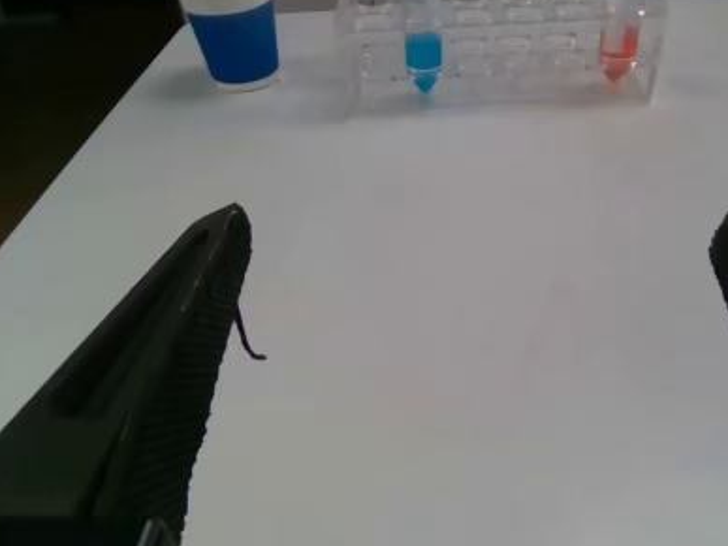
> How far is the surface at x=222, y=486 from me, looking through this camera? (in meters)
roughly 0.254 m
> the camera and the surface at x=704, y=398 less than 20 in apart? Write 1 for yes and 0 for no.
1
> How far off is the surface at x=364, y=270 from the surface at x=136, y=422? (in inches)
roughly 10.4 in
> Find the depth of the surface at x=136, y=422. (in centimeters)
roughly 7.6 cm
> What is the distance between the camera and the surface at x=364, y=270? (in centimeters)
roughly 33.9 cm
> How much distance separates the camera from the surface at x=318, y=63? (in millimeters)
roughly 553 mm
